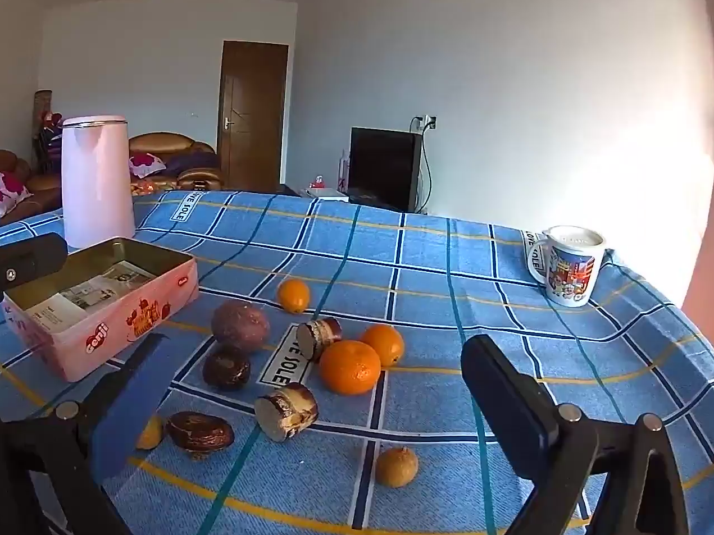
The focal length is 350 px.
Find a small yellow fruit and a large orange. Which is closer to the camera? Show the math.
Small yellow fruit: at (396, 464), depth ≈ 16.5 cm
Large orange: at (349, 365), depth ≈ 24.1 cm
Compare the depths: 16.5 < 24.1
Answer: small yellow fruit
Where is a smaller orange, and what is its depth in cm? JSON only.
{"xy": [383, 337], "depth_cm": 28.2}
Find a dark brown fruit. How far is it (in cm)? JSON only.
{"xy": [227, 365], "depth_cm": 24.1}
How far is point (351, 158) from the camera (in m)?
2.371
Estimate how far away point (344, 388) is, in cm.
23.8
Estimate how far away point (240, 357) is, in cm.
24.7
